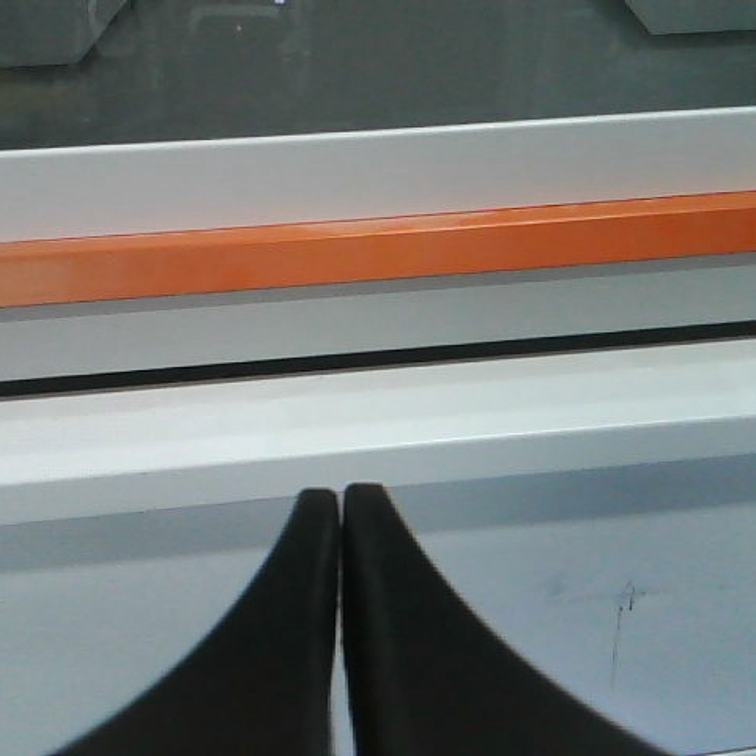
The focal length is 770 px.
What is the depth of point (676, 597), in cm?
36.0
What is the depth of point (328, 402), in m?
0.327
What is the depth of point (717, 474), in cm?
33.6
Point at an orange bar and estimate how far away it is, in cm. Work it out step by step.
Location: (359, 252)
Opposite edges: (355, 221), (359, 280)
Size in the image = √((359 − 355)² + (280 − 221)²) = 59 px
Actual size ≈ 2.5 cm
Distance = focal length × actual size ÷ size in the image = 770 × 2.5 ÷ 59 = 32.6 cm
